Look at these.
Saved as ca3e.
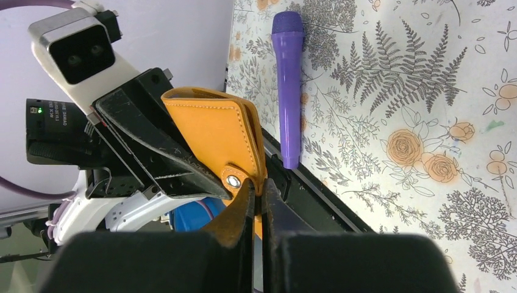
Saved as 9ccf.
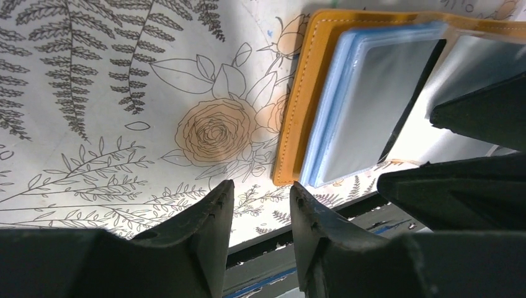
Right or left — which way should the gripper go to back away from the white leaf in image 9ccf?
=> Right
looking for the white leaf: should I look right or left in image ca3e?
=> Right
